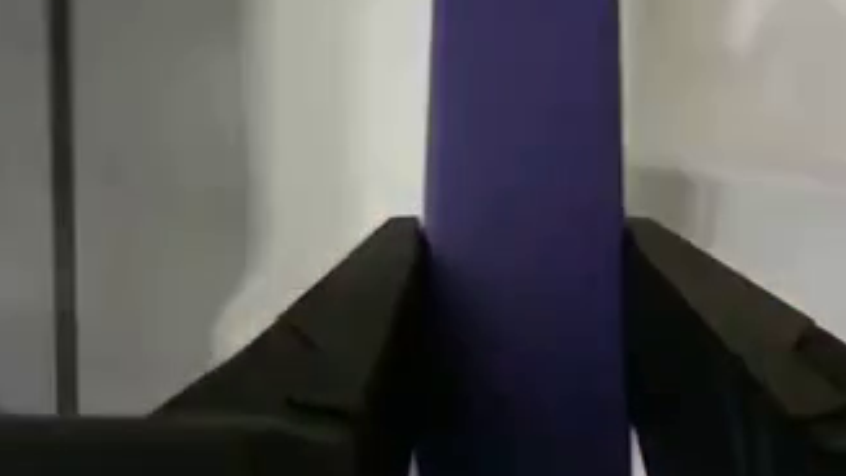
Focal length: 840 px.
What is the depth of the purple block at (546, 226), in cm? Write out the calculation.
True size ≈ 2.3 cm
Edges: (425, 226), (622, 226)
Size in pixels = 622 − 425 = 197 px
Depth = focal length × true size ÷ size in pixels = 840 × 2.3 ÷ 197 = 9.8 cm
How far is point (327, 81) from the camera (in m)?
0.333
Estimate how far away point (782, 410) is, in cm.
6.1
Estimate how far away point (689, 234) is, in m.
0.301
